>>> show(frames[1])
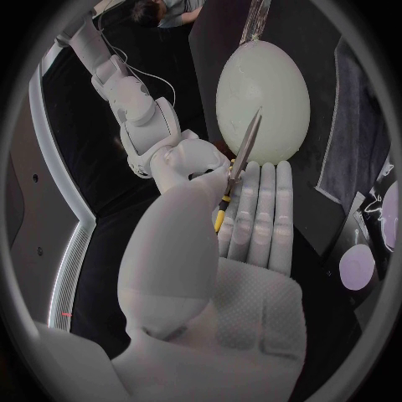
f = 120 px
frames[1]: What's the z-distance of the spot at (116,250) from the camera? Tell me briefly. Roughly 78.4 centimetres.
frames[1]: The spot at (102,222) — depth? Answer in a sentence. I'd estimate 109.4 centimetres.
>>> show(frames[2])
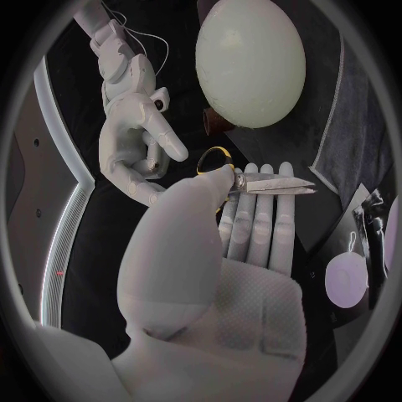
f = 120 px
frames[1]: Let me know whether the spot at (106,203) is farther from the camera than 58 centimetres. Yes.
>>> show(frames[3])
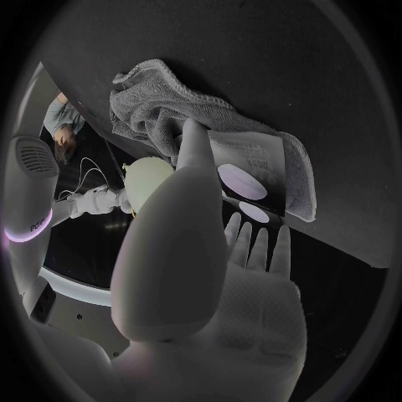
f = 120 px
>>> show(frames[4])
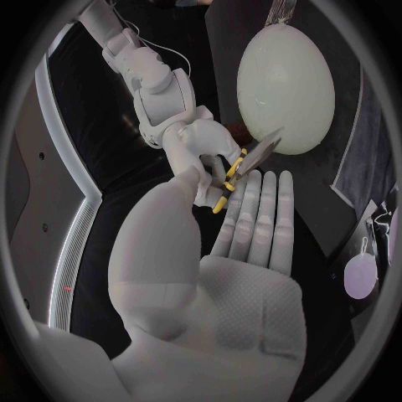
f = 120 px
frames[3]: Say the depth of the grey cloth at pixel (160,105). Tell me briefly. 8.2 centimetres, roughly.
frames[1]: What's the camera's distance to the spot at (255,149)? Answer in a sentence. Its depth is about 13.9 centimetres.
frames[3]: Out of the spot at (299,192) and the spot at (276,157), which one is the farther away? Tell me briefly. The spot at (299,192).
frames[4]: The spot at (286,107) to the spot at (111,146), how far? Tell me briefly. About 146.8 centimetres apart.
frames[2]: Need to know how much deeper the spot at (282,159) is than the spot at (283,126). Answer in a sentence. The gap is 2.7 centimetres.
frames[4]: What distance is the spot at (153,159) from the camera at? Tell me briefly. Roughly 123.0 centimetres from the viewpoint.
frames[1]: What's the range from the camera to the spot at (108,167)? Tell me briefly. 99.1 centimetres from the camera.
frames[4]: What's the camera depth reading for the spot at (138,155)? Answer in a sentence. It's 114.9 centimetres away.
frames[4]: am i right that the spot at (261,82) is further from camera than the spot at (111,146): No.
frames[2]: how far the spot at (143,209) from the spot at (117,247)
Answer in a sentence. I get 28.3 centimetres.
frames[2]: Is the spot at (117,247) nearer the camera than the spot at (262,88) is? No.
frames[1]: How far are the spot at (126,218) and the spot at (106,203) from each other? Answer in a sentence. They're about 45.0 centimetres apart.
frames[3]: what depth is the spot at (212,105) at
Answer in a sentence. It's roughly 6.9 centimetres from the lens.
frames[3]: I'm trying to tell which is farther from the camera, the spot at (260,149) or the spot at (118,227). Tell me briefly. The spot at (118,227), I'd say.
